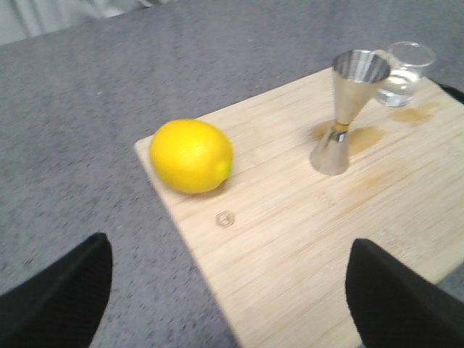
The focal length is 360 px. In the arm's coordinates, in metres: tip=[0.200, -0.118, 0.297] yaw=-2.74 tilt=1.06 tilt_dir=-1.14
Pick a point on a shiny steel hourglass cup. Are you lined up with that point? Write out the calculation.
Shiny steel hourglass cup: pixel (361, 72)
Going straight down, the gripper lands: below the image
Error right in the image ≈ 0.105 m
Error up in the image ≈ 0.201 m
Image right, in the arm's axes = (cos(yaw), sin(yaw)) = (cos(-2.74), sin(-2.74)) = (-0.920, -0.391)
Image up, in the arm's axes = (-sin(yaw), cos(yaw)) = (0.391, -0.920)
Move = error right * image right + error up * image up = 0.105 * (-0.920, -0.391) + 0.201 * (0.391, -0.920) = (-0.018, -0.226) m
Goal = tip + move = (0.200, -0.118) + (-0.018, -0.226) = (0.182, -0.344) m
Length of the move = sqrt((-0.018)^2 + (-0.226)^2) = 0.227 m
Lined up (within 0.02 m)? 0.227 >= 0.02, so no
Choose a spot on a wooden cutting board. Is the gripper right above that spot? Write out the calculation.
Wooden cutting board: pixel (268, 237)
Going straight down, the gripper lands: below the image
Error right in the image ≈ 0.029 m
Error up in the image ≈ 0.103 m
Image right, in the arm's axes = (cos(yaw), sin(yaw)) = (cos(-2.74), sin(-2.74)) = (-0.920, -0.391)
Image up, in the arm's axes = (-sin(yaw), cos(yaw)) = (0.391, -0.920)
Move = error right * image right + error up * image up = 0.029 * (-0.920, -0.391) + 0.103 * (0.391, -0.920) = (0.014, -0.106) m
Goal = tip + move = (0.200, -0.118) + (0.014, -0.106) = (0.214, -0.224) m
Length of the move = sqrt(0.014^2 + (-0.106)^2) = 0.107 m
Lined up (within 0.02 m)? 0.107 >= 0.02, so no
